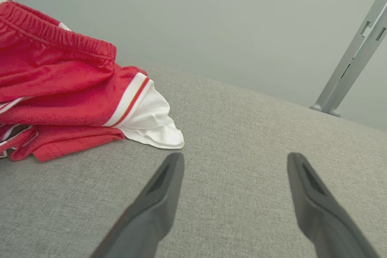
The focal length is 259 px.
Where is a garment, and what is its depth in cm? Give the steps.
Position in the image: (12, 97)
Endpoints: (6, 0), (35, 157)
Size in pixels = sqrt((35 - 6)**2 + (157 - 0)**2) = 160 px
True size ~ 12.2 cm
Depth = focal length * true size / size in pixels = 259 * 12.2 / 160 = 19.7 cm
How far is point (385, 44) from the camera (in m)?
0.687
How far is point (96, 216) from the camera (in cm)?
19.9
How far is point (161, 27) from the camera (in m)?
0.673
